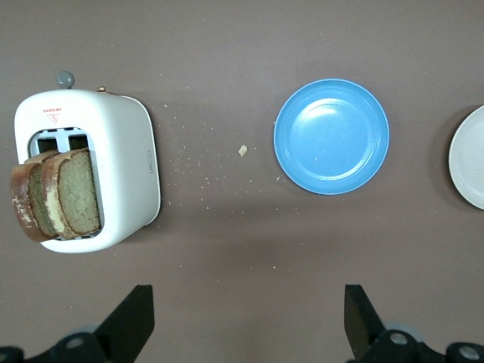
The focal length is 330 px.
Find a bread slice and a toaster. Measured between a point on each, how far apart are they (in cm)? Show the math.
Bread slice: pixel (68, 182), depth ≈ 38.7 cm
Toaster: pixel (65, 120), depth ≈ 41.9 cm
Offset across the image ≈ 8.4 cm
Depth offset = 41.9 - 38.7 = 3.2 cm
Straight-line distance = sqrt(offset across the image^2 + depth offset^2) = sqrt(8.4^2 + 3.2^2) = 9.0 cm
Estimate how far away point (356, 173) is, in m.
0.577
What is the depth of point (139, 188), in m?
0.494
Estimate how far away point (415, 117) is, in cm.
57.6
